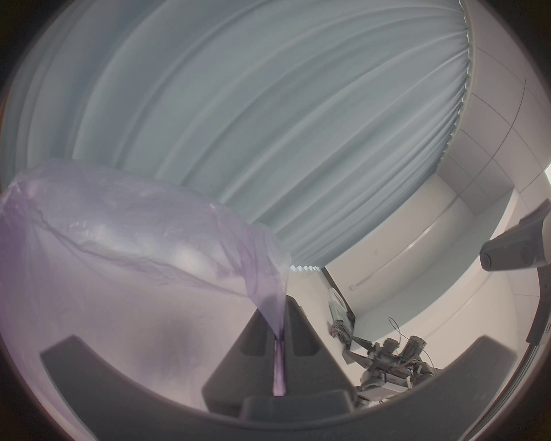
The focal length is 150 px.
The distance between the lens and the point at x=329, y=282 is 7 ft.
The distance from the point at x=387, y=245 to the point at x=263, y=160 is 8 ft.
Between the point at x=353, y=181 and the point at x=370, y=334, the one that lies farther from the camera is the point at x=370, y=334.
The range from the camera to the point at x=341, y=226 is 4 ft.
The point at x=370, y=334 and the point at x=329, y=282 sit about 4 ft from each other.
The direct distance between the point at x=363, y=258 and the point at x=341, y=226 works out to 4 ft.
